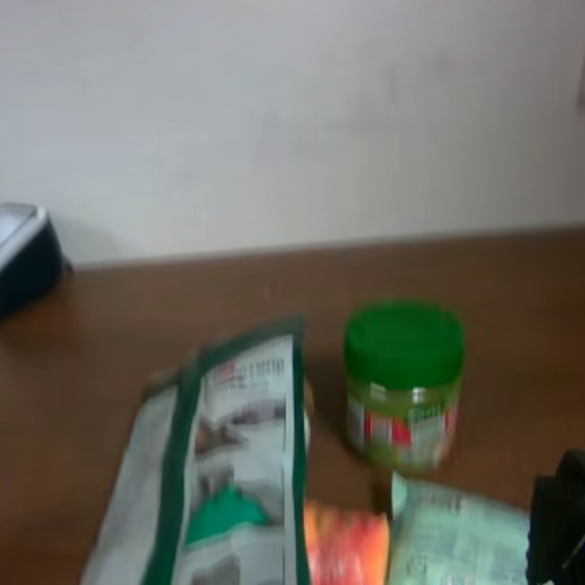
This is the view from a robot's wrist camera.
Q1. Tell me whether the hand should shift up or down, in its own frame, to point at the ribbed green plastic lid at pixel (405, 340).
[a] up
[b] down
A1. [b] down

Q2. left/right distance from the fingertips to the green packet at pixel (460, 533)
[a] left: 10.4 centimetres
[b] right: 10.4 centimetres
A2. [b] right: 10.4 centimetres

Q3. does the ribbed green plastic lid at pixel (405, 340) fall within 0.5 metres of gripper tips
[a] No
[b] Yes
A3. [b] Yes

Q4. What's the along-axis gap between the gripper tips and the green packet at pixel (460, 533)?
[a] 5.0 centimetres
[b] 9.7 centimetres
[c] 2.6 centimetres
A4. [b] 9.7 centimetres

